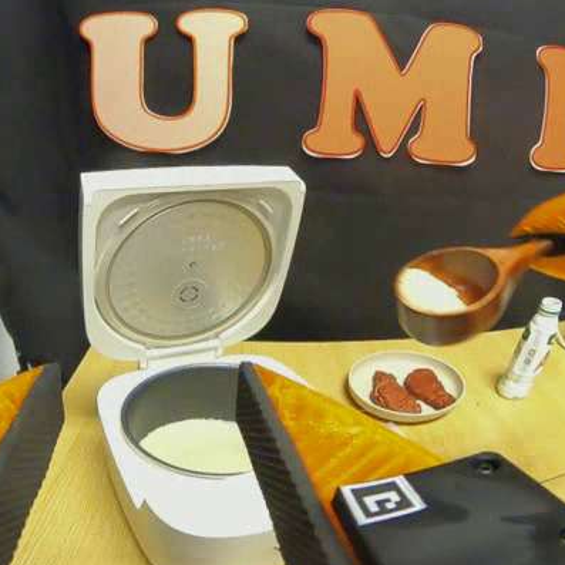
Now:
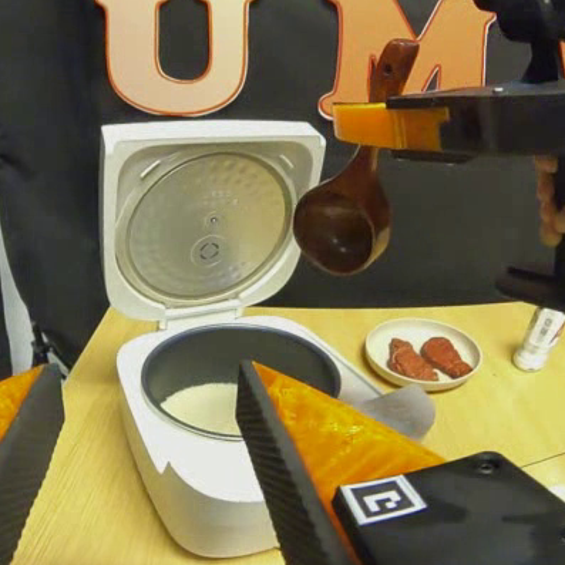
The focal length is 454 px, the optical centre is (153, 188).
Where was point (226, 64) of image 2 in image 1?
[211, 100]
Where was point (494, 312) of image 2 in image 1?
[478, 342]
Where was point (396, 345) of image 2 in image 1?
[379, 377]
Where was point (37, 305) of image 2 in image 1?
[22, 336]
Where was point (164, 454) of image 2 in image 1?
[141, 491]
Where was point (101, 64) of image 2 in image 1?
[86, 100]
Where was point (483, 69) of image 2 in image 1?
[468, 101]
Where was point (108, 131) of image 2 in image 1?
[87, 179]
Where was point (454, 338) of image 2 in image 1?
[438, 369]
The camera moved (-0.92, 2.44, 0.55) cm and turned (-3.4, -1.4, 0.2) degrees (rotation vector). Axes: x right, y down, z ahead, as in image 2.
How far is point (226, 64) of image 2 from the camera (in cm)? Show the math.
Match in image 1: (211, 100)
Lens distortion: too large to triangulate
Depth ≈ 79.5 cm
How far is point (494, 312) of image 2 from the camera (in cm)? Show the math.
Match in image 1: (478, 342)
Lens distortion: too large to triangulate
Depth ≈ 71.3 cm
